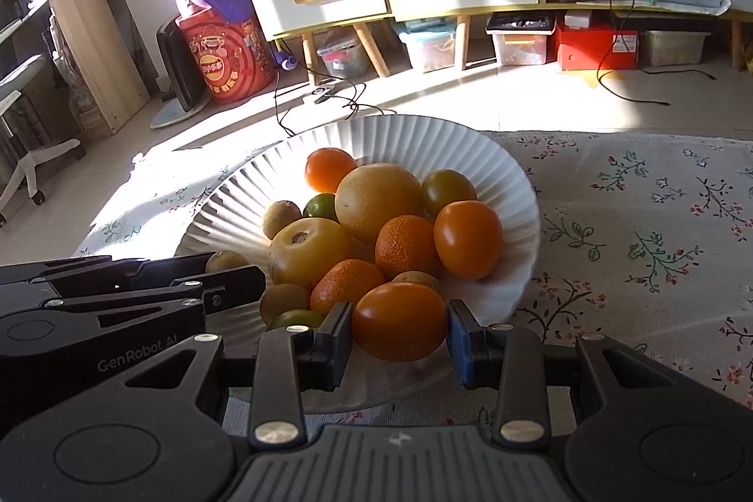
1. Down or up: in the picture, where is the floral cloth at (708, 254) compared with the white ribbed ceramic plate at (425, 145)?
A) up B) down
B
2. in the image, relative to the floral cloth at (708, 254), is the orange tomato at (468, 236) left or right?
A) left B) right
A
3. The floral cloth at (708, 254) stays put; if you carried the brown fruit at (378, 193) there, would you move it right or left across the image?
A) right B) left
A
